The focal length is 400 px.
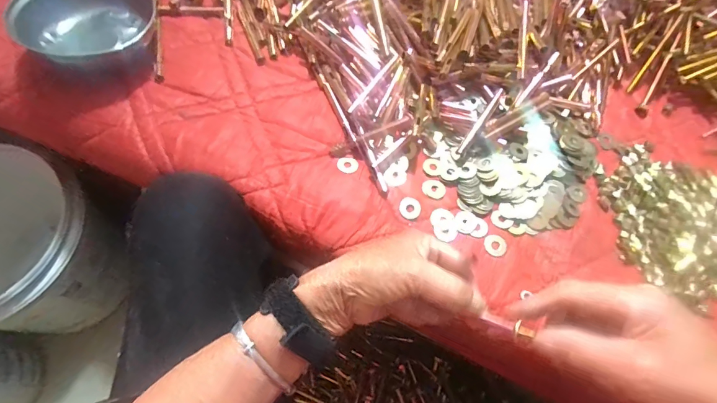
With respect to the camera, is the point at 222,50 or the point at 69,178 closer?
the point at 222,50

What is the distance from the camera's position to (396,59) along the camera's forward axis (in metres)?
0.436

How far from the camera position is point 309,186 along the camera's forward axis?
40.3cm

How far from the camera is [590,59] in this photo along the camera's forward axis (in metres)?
0.462

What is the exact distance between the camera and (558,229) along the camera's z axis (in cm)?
40.4

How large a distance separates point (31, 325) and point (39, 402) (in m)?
0.195

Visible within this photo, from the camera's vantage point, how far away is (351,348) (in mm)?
650

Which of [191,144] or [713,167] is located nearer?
[191,144]

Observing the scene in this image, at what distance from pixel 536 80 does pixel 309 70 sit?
25.7cm

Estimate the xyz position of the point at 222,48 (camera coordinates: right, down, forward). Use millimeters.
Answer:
(-161, -182, 474)

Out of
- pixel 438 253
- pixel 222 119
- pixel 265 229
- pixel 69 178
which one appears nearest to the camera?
pixel 438 253

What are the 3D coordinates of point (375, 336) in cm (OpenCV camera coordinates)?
(2.8, 22.4, 66.3)

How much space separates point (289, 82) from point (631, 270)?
41.0cm

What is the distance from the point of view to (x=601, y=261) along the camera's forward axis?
39.7cm

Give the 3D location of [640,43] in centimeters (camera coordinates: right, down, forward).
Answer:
(34.4, -19.3, 48.7)

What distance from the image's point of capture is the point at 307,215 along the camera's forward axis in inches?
15.50

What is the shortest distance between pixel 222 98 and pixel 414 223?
0.831ft

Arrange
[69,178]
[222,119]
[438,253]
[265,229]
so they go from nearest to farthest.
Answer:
[438,253]
[265,229]
[222,119]
[69,178]

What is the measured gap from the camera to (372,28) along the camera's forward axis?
45.5cm

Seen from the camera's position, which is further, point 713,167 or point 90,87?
point 713,167

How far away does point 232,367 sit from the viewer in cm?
27.8

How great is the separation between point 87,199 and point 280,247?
0.348 m

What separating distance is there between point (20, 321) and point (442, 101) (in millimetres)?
666
